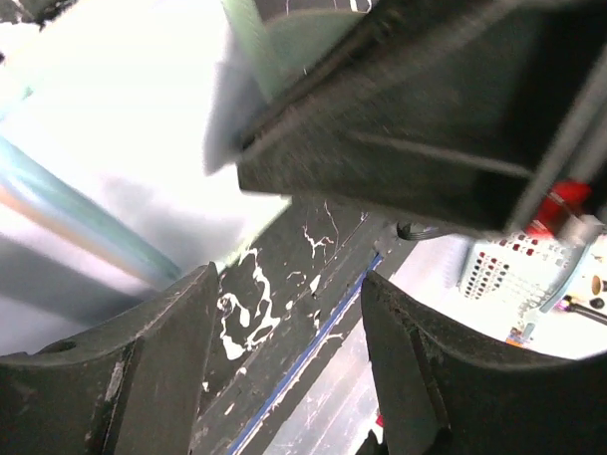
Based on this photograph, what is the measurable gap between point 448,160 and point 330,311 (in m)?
0.216

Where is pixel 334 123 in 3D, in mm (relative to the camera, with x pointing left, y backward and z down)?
(-8, -100, -26)

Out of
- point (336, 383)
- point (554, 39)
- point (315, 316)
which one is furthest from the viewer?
point (336, 383)

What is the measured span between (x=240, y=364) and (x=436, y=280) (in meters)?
0.470

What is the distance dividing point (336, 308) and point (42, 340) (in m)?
0.225

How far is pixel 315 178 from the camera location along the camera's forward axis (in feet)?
0.367

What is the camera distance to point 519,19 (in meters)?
0.082

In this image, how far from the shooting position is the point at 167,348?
0.305 ft

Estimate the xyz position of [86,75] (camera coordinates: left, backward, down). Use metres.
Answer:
(0.053, -0.092, -0.037)

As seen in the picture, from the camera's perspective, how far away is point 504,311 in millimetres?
792

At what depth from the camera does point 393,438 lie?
10.2cm

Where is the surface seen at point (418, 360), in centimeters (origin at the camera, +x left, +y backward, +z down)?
(-2.4, -8.3, 2.8)

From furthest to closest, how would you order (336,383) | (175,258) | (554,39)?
(336,383), (175,258), (554,39)

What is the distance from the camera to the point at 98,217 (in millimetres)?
111

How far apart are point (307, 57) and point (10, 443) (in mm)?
123

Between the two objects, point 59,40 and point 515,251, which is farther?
point 515,251

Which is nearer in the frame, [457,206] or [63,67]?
[63,67]

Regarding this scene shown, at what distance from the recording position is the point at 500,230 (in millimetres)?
108

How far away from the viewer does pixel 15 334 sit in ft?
0.353

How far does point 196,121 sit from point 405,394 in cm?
9.3

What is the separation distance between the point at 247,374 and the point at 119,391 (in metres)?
0.182

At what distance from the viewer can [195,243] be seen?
147mm

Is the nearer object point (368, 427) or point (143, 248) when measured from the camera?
point (143, 248)
